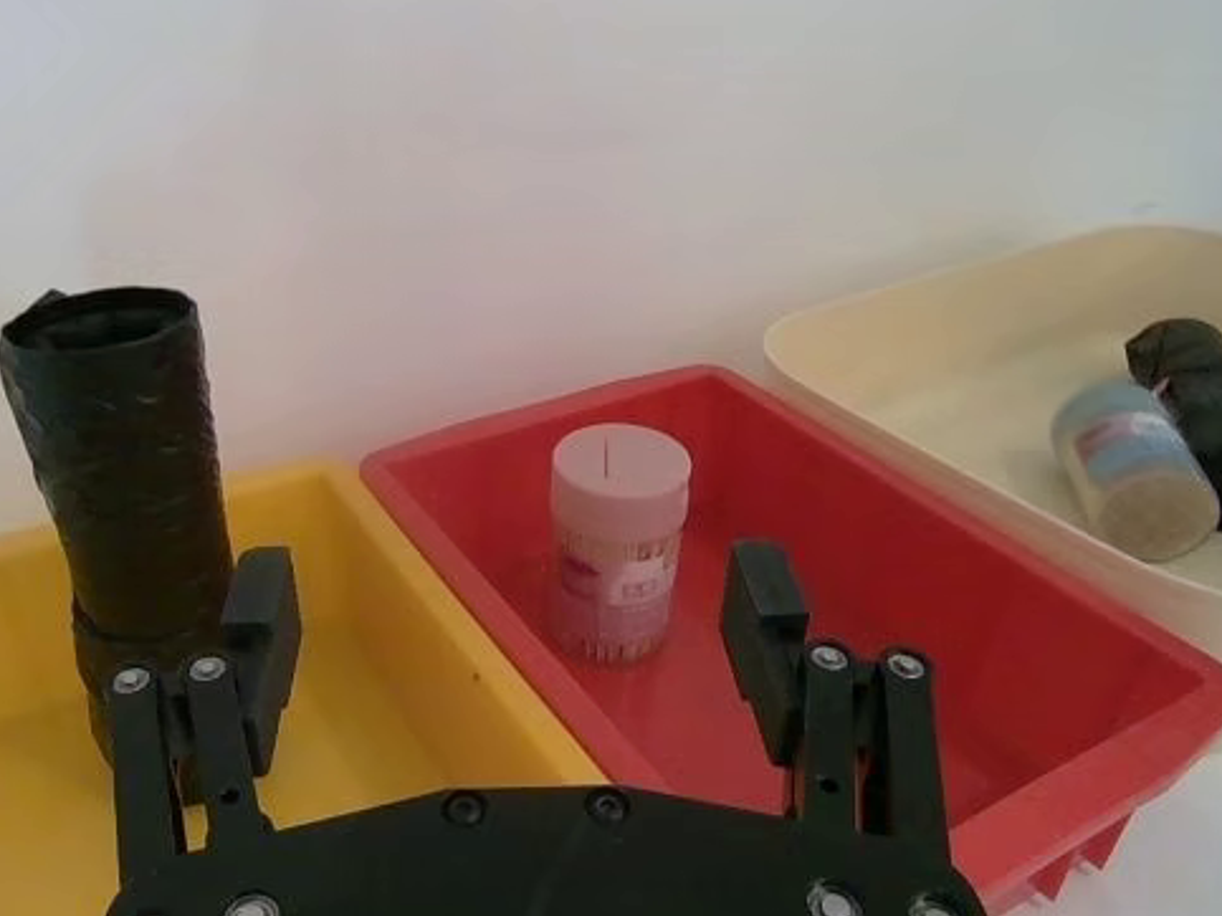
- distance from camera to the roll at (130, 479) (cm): 26
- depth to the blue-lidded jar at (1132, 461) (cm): 47
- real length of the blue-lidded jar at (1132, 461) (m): 0.10
